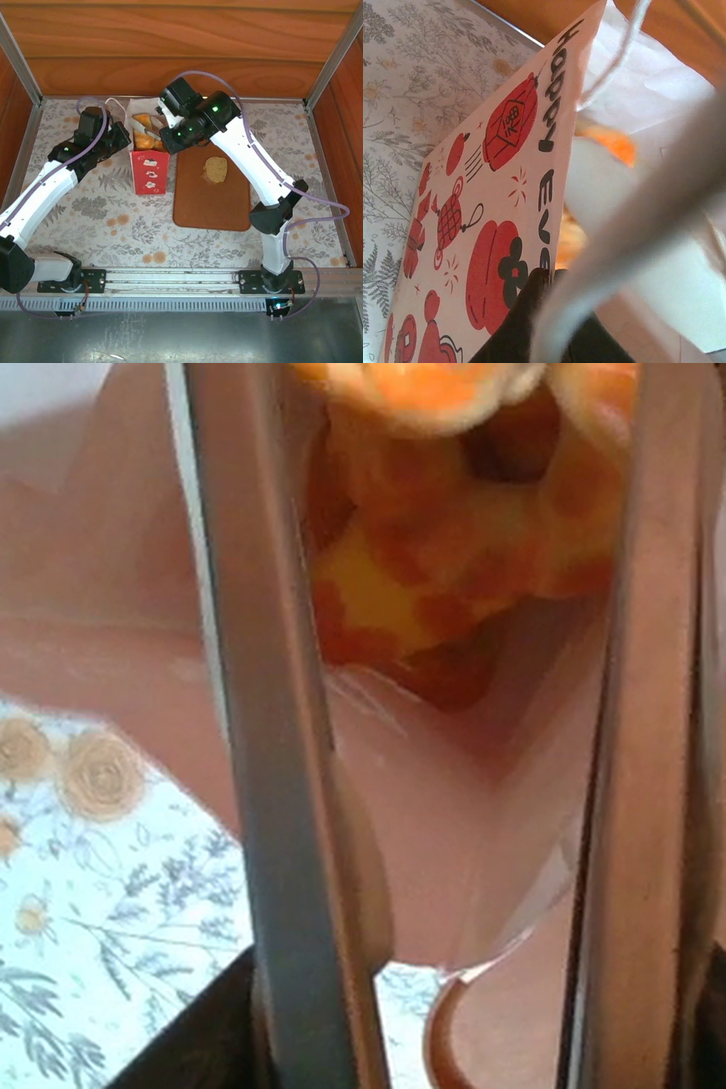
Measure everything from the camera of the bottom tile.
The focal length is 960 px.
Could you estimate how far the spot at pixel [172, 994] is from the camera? 413mm
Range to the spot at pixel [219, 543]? 84mm
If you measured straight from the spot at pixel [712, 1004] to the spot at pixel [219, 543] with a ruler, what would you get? 58mm
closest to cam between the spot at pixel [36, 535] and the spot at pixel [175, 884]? The spot at pixel [36, 535]
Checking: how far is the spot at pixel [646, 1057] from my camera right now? 77mm
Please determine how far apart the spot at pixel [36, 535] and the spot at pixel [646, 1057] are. 144mm
